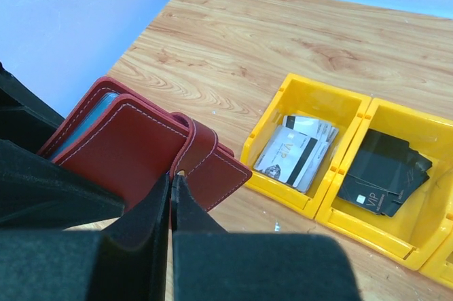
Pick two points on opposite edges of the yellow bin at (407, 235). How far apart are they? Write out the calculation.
Physical size ≈ 18.2 cm
Edge pixels: (372, 247), (435, 116)
Apparent size = sqrt((435 - 372)^2 + (247 - 116)^2) = 145 px
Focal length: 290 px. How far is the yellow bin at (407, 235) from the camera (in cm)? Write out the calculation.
Depth = focal length * physical size / apparent size = 290 * 18.2 / 145 = 36.4 cm
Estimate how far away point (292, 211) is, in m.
0.425
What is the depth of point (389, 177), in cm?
39.1
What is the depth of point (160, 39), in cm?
67.5
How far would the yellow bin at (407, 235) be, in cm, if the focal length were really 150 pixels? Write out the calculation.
Depth = focal length * physical size / apparent size = 150 * 18.2 / 145 = 18.8 cm
